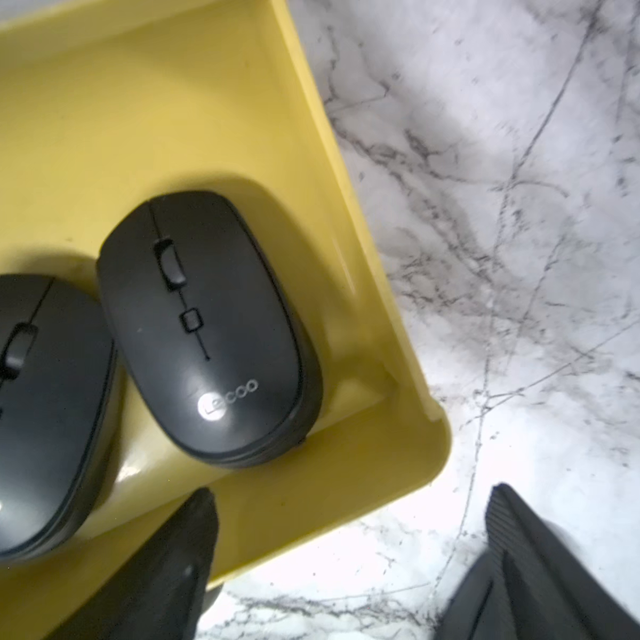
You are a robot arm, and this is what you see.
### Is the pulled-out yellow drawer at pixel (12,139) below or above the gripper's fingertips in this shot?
above

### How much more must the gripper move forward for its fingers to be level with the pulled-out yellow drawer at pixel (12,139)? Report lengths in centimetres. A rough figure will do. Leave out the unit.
8

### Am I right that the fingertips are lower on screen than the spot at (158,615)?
no

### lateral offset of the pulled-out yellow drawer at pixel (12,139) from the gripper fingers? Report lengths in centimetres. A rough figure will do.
left by 12

